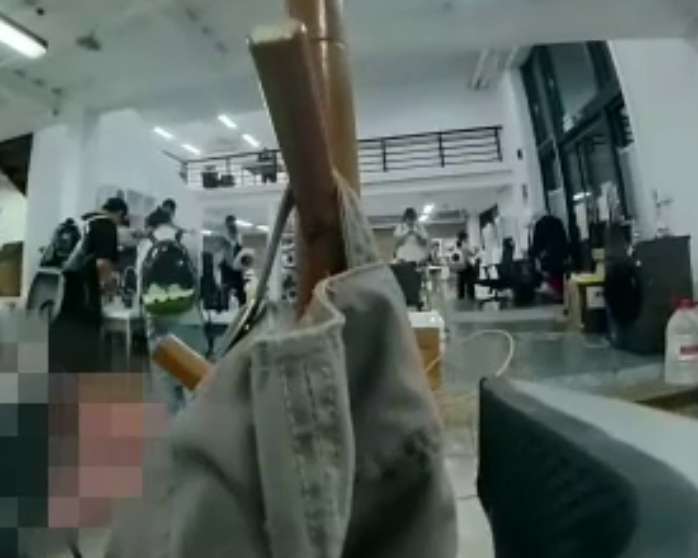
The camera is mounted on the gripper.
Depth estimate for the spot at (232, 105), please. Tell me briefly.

From the lens, the spot at (232, 105) is about 5.2 m away.

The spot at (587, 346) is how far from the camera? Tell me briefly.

From the viewpoint of this photo, the spot at (587, 346) is 4.0 m away.

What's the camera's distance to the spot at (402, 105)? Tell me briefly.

Seen from the camera, the spot at (402, 105) lies at a depth of 7.5 m.

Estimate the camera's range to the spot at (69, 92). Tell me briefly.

Relative to the camera, the spot at (69, 92) sits at a depth of 3.2 m.

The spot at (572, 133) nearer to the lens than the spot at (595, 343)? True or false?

False.

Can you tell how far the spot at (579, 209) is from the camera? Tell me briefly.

From the lens, the spot at (579, 209) is about 6.3 m away.

